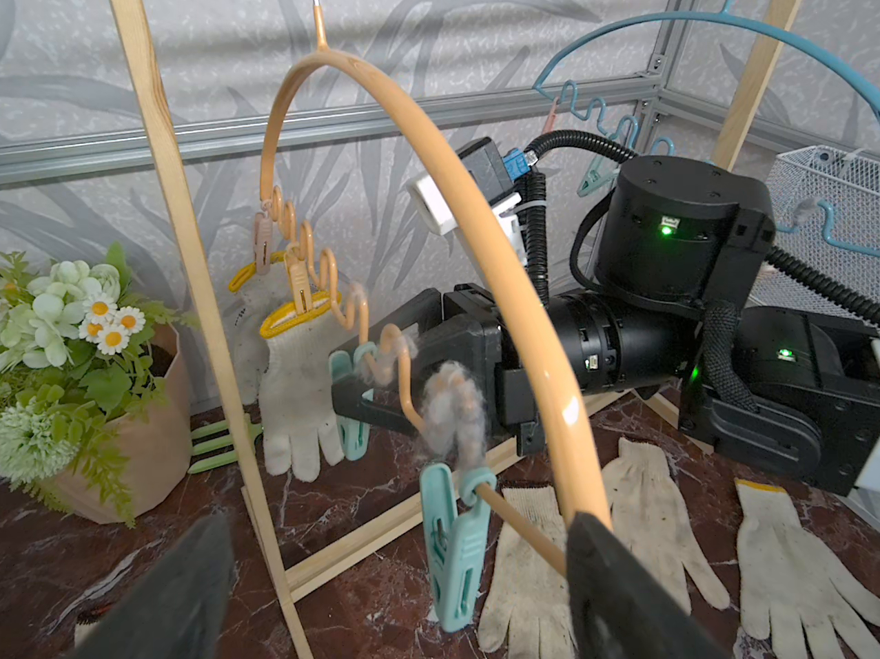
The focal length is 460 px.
[request] How much further along its pointing direction must the tool tip go to reach the level of the teal clip @ (353,441), in inches?
[reply] 5.3 inches.
[request] what's the side-to-side gap from the fingers to the teal clip @ (353,441)
(in inches)
[reply] 0.9 inches to the left.
